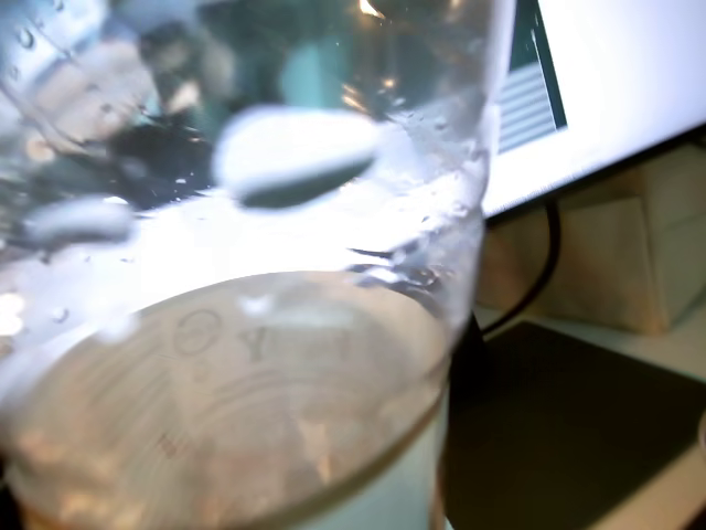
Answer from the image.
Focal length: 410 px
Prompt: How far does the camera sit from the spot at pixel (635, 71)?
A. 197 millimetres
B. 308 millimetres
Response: A.

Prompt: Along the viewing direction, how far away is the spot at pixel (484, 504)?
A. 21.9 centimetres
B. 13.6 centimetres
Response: A.

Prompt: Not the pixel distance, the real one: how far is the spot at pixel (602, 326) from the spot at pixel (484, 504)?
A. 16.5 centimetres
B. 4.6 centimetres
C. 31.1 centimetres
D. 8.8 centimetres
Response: A.

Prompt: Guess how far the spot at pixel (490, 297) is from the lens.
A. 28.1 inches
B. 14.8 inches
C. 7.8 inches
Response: B.

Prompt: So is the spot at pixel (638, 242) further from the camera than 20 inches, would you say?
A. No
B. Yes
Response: A.

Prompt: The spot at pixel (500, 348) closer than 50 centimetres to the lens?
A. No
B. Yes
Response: B.

